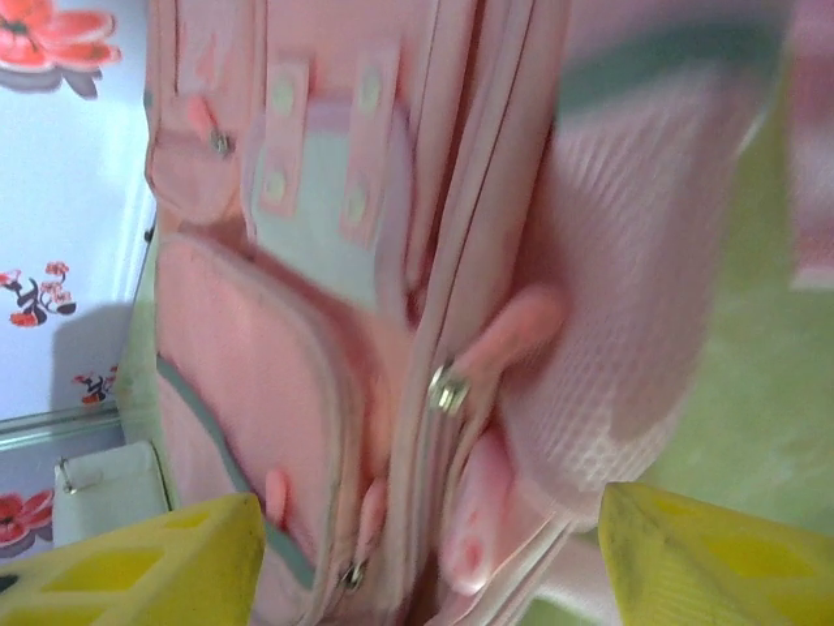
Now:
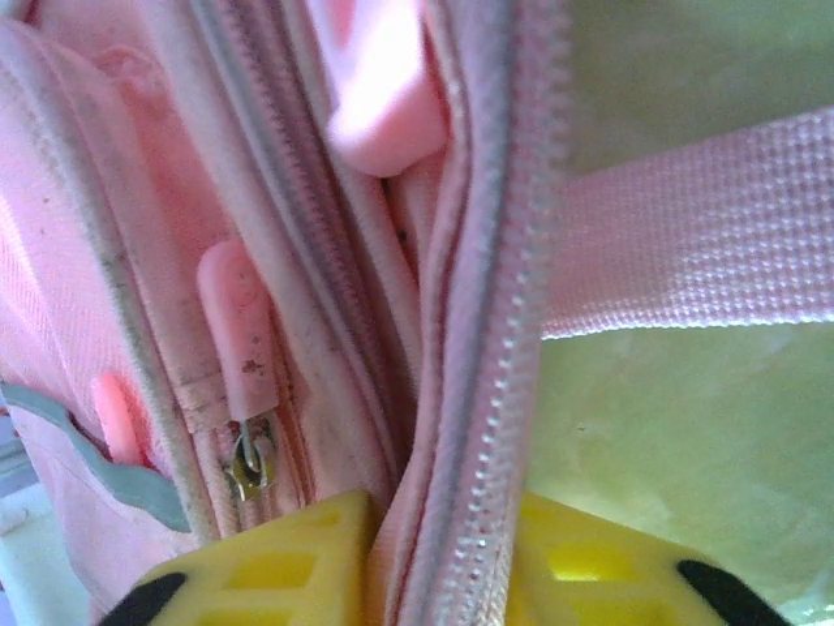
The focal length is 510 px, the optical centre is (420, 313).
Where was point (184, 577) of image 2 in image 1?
on the gripper
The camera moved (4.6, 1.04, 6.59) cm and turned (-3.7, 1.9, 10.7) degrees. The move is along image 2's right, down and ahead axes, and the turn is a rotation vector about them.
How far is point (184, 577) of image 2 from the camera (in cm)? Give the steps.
Match in image 1: it moves with the camera, so can't triangulate
Depth by eye ≈ 6.3 cm
